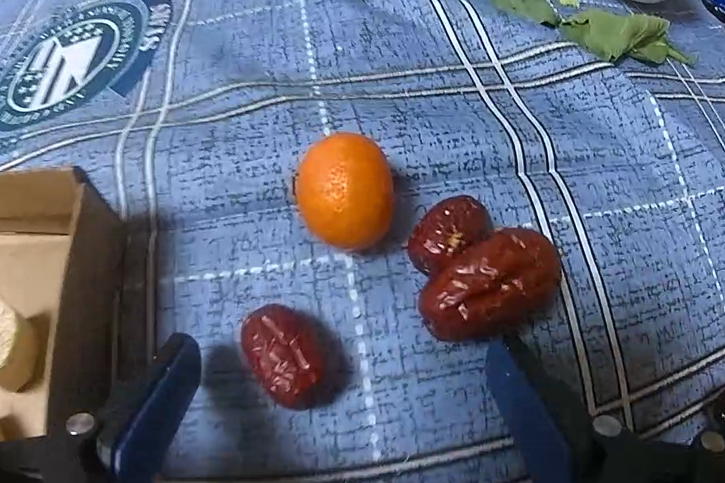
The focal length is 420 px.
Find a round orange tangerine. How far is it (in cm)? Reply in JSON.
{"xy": [345, 190], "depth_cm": 11.2}
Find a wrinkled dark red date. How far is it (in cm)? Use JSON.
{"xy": [284, 354], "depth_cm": 10.5}
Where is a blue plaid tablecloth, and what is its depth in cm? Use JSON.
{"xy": [484, 137], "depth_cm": 15.0}
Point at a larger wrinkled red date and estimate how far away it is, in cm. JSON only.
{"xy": [491, 284], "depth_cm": 10.5}
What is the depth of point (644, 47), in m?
0.174
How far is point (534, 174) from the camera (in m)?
0.144
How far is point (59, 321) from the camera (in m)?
0.091
